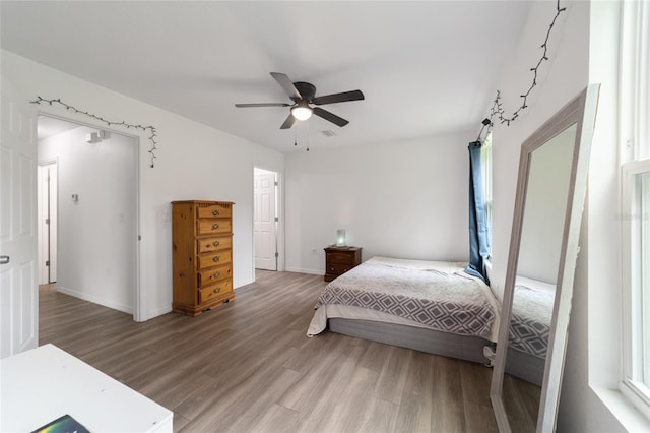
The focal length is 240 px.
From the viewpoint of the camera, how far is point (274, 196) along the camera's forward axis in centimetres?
527

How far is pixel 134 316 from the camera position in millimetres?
2883

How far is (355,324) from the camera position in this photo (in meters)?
2.48

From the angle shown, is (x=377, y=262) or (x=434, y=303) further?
(x=377, y=262)

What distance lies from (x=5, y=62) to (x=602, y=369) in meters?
4.14

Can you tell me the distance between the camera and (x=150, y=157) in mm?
2939

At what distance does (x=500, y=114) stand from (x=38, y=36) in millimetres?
3868

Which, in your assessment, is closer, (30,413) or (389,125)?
(30,413)

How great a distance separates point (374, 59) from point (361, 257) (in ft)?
10.9

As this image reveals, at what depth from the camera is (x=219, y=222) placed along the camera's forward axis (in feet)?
11.2

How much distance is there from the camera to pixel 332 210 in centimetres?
487

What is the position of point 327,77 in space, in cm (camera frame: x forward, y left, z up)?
(229, -2, 132)

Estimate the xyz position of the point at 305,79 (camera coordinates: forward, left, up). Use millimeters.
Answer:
(2330, 191, 1320)

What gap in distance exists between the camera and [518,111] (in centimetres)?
178

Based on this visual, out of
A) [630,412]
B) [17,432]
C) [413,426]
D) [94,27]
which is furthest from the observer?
[94,27]

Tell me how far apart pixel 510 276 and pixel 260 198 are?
4.77m

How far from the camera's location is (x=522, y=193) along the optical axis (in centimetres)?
150

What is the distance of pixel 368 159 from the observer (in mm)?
4555

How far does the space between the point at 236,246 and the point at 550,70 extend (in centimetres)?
412

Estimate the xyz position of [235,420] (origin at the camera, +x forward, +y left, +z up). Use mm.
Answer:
(1475, 550, -1246)

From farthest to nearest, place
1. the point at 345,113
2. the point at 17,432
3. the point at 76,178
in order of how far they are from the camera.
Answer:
1. the point at 76,178
2. the point at 345,113
3. the point at 17,432

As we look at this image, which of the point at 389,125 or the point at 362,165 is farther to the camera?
the point at 362,165

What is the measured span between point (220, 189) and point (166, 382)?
2686mm
